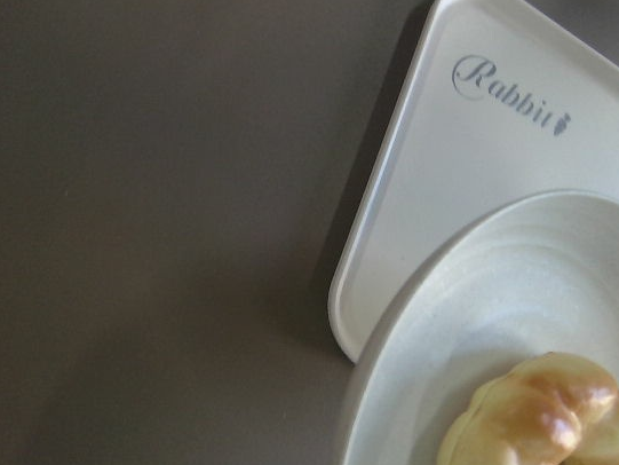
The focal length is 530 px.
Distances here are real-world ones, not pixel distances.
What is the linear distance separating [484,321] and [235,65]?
0.553ft

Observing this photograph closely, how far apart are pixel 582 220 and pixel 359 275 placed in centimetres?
11.9

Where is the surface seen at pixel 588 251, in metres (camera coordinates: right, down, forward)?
(0.103, 0.007, 0.200)

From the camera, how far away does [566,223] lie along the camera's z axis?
0.626 feet

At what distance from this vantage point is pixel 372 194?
286 mm

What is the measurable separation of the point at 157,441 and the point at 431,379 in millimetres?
140

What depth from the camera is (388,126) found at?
29.5 cm

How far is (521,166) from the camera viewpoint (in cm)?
32.8

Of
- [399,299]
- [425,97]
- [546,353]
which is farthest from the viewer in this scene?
[425,97]

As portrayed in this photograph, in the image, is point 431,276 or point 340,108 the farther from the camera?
point 340,108

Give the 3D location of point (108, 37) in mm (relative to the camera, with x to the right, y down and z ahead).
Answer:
(-93, -90, 243)

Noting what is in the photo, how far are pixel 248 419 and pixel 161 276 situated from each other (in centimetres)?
8.4

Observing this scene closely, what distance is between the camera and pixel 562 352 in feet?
0.672

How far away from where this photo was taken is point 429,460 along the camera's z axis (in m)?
0.175

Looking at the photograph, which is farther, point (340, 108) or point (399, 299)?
point (340, 108)

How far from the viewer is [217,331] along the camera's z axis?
259 millimetres

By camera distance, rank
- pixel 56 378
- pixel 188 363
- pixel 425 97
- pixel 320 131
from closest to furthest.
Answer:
pixel 56 378
pixel 188 363
pixel 320 131
pixel 425 97

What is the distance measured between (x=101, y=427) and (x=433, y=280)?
0.548 ft

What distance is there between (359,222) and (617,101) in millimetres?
210

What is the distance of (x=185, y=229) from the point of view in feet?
0.833

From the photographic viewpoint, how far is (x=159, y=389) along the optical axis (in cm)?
24.8

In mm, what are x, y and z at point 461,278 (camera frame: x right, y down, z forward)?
(51, 16, 181)

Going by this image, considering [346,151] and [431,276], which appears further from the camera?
[346,151]
